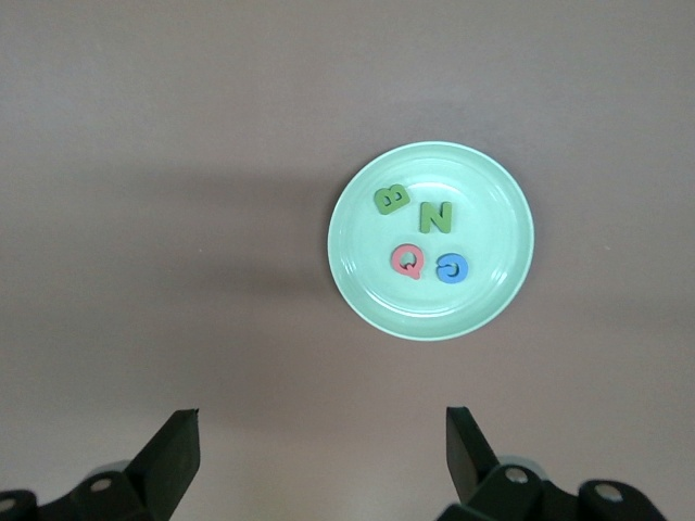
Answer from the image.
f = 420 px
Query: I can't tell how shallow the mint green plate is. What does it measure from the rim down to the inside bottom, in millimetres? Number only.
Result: 19
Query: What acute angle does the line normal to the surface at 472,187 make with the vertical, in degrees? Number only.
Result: 10
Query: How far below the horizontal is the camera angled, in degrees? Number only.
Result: 75
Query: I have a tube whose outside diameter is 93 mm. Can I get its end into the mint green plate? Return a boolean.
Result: True
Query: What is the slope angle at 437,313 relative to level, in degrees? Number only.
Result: 23
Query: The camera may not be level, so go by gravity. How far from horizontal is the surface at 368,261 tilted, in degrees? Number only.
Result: 11
